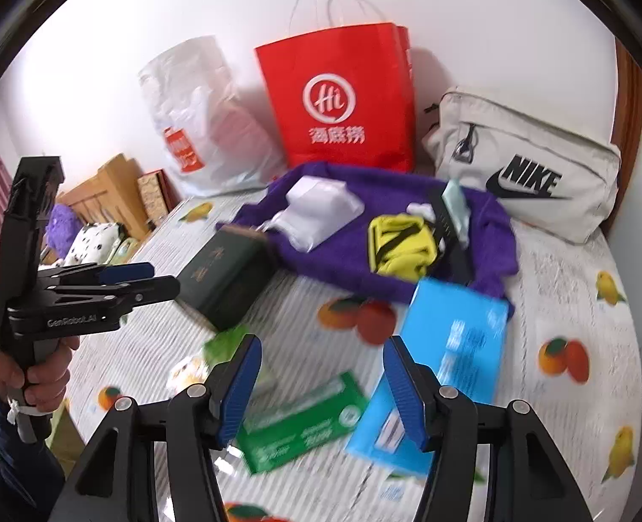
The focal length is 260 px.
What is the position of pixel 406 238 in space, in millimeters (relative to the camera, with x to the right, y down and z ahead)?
(100, -27, 295)

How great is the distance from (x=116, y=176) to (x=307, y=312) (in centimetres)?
92.7

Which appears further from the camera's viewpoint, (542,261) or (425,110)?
(425,110)

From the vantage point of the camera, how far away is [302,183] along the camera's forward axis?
40.5 centimetres

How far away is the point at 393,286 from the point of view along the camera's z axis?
0.254 m

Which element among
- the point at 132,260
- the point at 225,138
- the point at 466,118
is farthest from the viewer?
the point at 132,260

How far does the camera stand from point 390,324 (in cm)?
25.6

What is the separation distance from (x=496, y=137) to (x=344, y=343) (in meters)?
0.347

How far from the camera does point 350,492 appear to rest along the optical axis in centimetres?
14.8

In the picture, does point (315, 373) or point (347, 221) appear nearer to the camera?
point (315, 373)

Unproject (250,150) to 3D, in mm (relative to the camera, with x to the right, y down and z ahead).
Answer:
(-130, -206, 444)

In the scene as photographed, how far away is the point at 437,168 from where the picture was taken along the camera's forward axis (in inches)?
15.75

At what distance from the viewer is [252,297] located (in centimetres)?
29.9

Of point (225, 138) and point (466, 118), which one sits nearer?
point (466, 118)

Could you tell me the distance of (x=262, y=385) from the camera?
8.61 inches

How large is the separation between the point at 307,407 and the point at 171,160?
1.739 ft

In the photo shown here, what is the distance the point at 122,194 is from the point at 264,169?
0.692 meters

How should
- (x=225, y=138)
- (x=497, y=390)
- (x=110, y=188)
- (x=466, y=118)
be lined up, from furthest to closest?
(x=110, y=188), (x=225, y=138), (x=466, y=118), (x=497, y=390)

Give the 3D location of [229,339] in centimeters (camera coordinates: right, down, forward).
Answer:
(-9.6, 8.0, 25.1)

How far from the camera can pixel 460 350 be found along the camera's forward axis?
0.163 metres

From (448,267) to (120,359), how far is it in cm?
45.4

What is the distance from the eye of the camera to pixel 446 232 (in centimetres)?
27.7

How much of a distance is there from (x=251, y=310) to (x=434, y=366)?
216 mm
